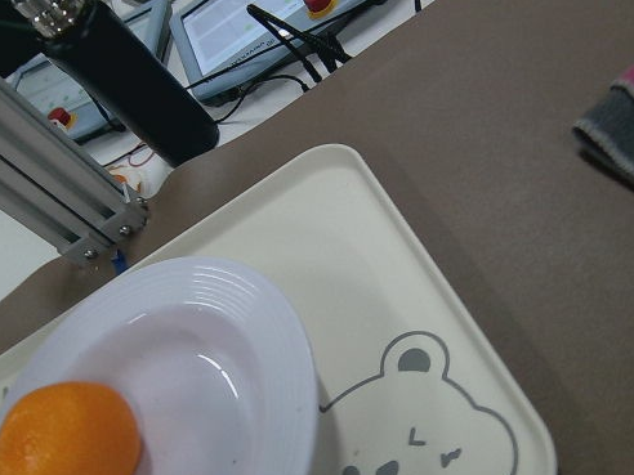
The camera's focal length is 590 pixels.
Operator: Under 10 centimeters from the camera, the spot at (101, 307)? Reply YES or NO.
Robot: NO
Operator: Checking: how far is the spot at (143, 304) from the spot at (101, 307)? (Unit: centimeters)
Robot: 3.0 centimeters
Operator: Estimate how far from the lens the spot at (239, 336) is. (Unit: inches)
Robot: 12.1 inches
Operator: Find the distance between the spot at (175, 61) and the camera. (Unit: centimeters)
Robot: 77.6 centimeters
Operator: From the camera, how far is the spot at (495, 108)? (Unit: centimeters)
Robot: 36.8 centimeters
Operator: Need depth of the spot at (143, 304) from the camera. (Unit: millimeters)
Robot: 340 millimeters
